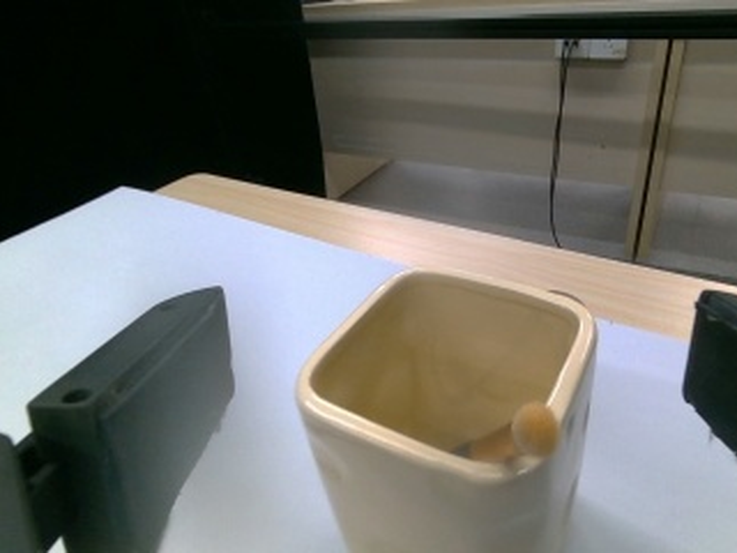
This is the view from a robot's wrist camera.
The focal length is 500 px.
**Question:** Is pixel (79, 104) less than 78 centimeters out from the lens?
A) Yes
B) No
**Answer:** B

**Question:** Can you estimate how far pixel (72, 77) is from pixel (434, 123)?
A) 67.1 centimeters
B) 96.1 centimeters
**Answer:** B

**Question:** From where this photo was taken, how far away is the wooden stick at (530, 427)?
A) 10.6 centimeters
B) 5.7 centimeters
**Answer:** A

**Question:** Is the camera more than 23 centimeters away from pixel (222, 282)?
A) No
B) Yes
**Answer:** B

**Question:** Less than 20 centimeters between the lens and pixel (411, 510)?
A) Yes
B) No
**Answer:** A

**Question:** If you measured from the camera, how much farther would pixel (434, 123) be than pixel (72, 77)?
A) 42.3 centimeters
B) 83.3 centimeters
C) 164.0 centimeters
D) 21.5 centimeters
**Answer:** A

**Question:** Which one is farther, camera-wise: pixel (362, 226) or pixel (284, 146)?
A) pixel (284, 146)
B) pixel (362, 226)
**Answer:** A

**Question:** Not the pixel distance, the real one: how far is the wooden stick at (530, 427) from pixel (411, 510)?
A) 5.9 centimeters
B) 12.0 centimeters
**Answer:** A

